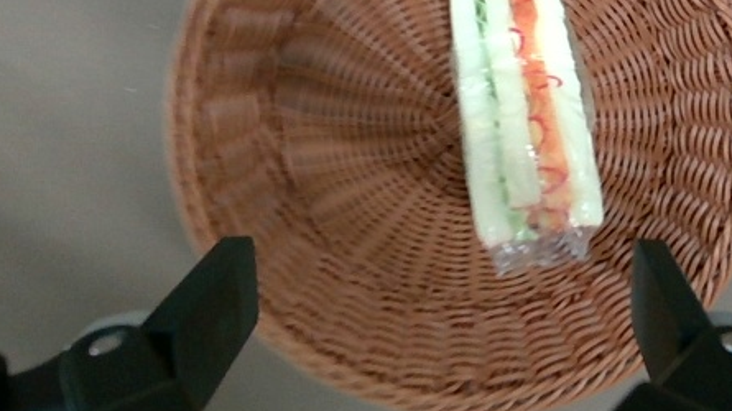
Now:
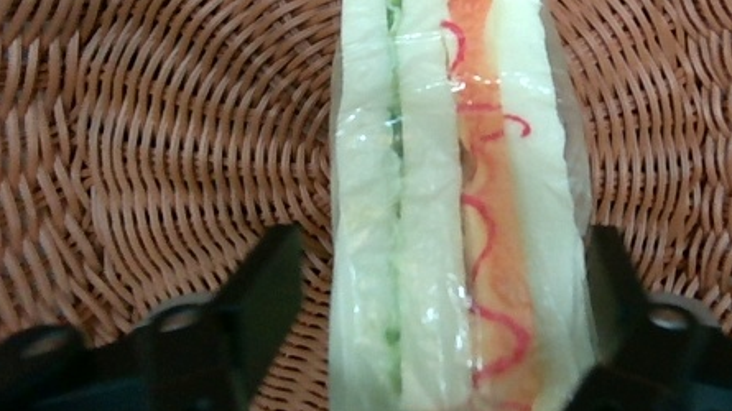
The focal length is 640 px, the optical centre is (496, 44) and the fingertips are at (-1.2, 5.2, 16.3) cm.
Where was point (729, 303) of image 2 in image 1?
[691, 198]
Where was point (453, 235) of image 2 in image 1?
[526, 132]
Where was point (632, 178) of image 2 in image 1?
[626, 123]
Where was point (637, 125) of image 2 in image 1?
[628, 89]
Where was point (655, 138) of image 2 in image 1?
[640, 97]
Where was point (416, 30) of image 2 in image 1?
[496, 33]
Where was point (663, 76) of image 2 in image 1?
[643, 57]
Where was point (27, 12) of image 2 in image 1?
[249, 34]
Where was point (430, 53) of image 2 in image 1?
[505, 45]
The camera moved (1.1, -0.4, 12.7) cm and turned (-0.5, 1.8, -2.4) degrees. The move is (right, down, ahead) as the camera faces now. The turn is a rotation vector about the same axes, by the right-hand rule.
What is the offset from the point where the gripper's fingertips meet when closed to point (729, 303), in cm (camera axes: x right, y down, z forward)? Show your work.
Same point in image 1: (691, 198)
Lens distortion: small
Corrected for the turn = (691, 198) rotated by (0.5, -1.8, 2.4) degrees = (662, 198)
Disparity in y = 198 - 303 = -105 px
Pixels from centre = 198 - 44 = 154 px
Depth = (focal length × move down - pixels from centre × move ahead) / disparity = (640 × (-0.4) - 154 × 12.7) / (-105) = (-256 - 1955.8) / (-105) = -2211.8 / (-105) = 21.1 cm
Right of the camera = (x - centre x) × depth / focal length = (729 - 496) × 21.1 / 640 = 7.7 cm
Down from the camera = (y - centre y) × depth / focal length = (303 - 44) × 21.1 / 640 = 8.5 cm
From the fingertips = (right, down, depth) - fingertips = (7.7, 8.5, 21.1) - (-1.2, 5.2, 16.3) = (8.9, 3.3, 4.8) cm
Is that point where the fingertips would close? no
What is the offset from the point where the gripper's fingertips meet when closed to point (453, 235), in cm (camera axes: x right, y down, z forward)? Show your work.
Same point in image 1: (526, 132)
Lens distortion: small
Corrected for the turn = (526, 132) rotated by (0.5, -1.8, 2.4) degrees = (502, 127)
Disparity in y = 127 - 235 = -108 px
Pixels from centre = 127 - 44 = 83 px
Depth = (focal length × move down - pixels from centre × move ahead) / disparity = (640 × (-0.4) - 83 × 12.7) / (-108) = (-256 - 1054.1) / (-108) = -1310.1 / (-108) = 12.1 cm
Right of the camera = (x - centre x) × depth / focal length = (453 - 496) × 12.1 / 640 = -0.8 cm
Down from the camera = (y - centre y) × depth / focal length = (235 - 44) × 12.1 / 640 = 3.6 cm
From the fingertips = (right, down, depth) - fingertips = (-0.8, 3.6, 12.1) - (-1.2, 5.2, 16.3) = (0.4, -1.6, -4.2) cm
Is that point where the fingertips would close? no
